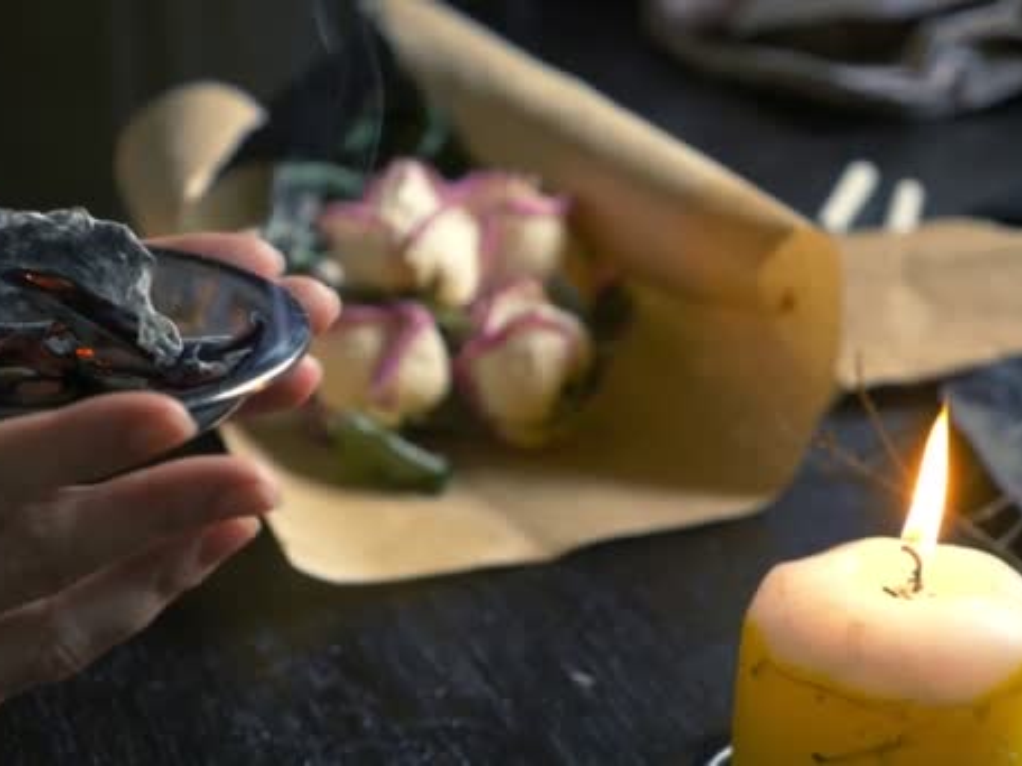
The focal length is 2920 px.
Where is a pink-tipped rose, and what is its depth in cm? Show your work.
Position in the image: (523, 361)
Edge pixels: (514, 444), (532, 281)
Span in pixels = √((532 − 514)² + (444 − 281)²) = 164 px
Physical span ≈ 4.8 cm
Depth = focal length × physical span / span in pixels = 2920 × 4.8 / 164 = 85.5 cm
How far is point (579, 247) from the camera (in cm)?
93.1
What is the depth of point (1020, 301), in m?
0.943
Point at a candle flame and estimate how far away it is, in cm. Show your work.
Position in the image: (931, 489)
Edge pixels: (922, 556), (944, 406)
Span in pixels = √((944 − 922)² + (556 − 406)²) = 152 px
Physical span ≈ 3.2 cm
Depth = focal length × physical span / span in pixels = 2920 × 3.2 / 152 = 61.5 cm
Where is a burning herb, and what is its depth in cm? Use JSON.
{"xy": [57, 314], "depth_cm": 61.7}
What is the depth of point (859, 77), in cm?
115.1
